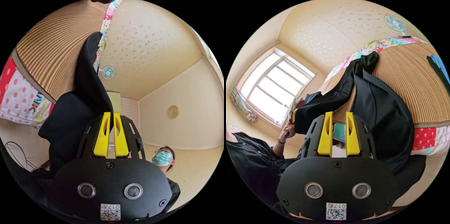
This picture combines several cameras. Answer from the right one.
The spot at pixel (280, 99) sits 57.3 in from the camera.
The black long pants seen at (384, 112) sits 8.0 in from the camera.
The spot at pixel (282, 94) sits 58.7 in from the camera.
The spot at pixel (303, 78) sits 76.2 in from the camera.
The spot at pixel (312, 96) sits 32.4 in from the camera.
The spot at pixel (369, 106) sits 10.5 in from the camera.
